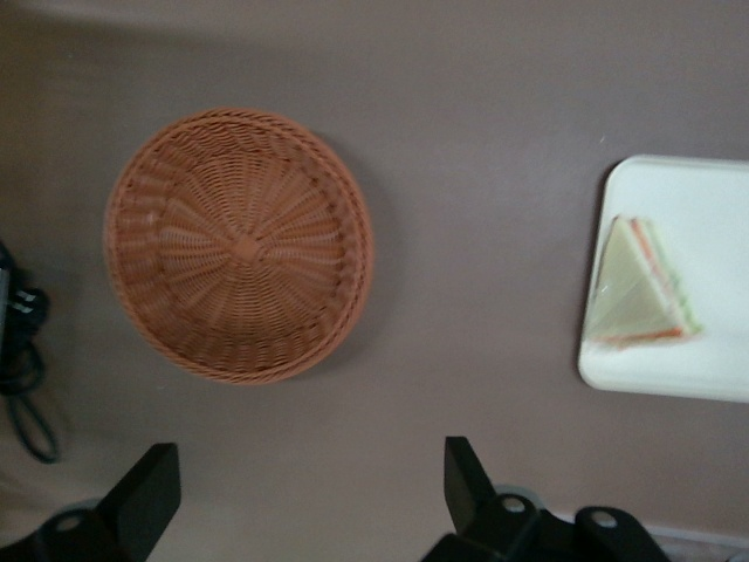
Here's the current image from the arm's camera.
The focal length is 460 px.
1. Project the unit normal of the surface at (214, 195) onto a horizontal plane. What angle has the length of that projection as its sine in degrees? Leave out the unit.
1
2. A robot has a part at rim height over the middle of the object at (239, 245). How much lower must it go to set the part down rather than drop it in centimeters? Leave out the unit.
4.4
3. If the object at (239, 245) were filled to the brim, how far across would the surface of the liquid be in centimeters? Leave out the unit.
27.4
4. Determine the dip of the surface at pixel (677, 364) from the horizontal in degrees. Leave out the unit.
0
